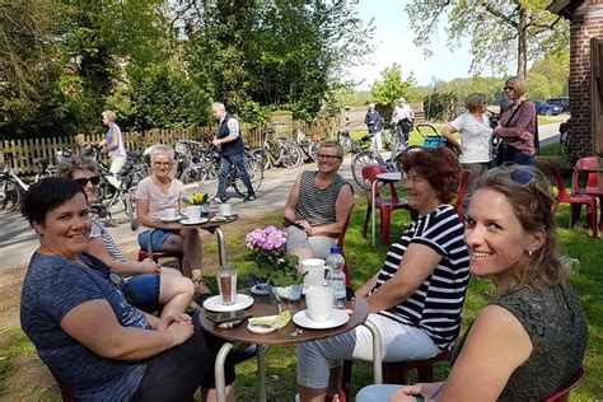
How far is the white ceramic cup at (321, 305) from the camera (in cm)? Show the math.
Edges: (319, 285), (319, 321)
Real size ≈ 13.8 cm
Apparent size = 321 − 285 = 36 px
Focal length ≈ 530 px
Depth = focal length × real size / apparent size = 530 × 13.8 / 36 = 203.2 cm
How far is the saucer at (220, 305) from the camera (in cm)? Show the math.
Edges: (202, 305), (254, 301)
Real size ≈ 22.5 cm
Apparent size = √((254 − 202)² + (305 − 301)²) = 52 px
Depth = focal length × real size / apparent size = 530 × 22.5 / 52 = 229.3 cm
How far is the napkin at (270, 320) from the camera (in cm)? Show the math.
Edges: (248, 324), (291, 315)
Real size ≈ 17.4 cm
Apparent size = √((291 − 248)² + (324 − 315)²) = 44 px
Depth = focal length × real size / apparent size = 530 × 17.4 / 44 = 209.6 cm
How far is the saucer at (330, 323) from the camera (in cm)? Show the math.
Edges: (292, 320), (349, 318)
Real size ≈ 22.4 cm
Apparent size = √((349 − 292)² + (320 − 318)²) = 57 px
Depth = focal length × real size / apparent size = 530 × 22.4 / 57 = 208.3 cm
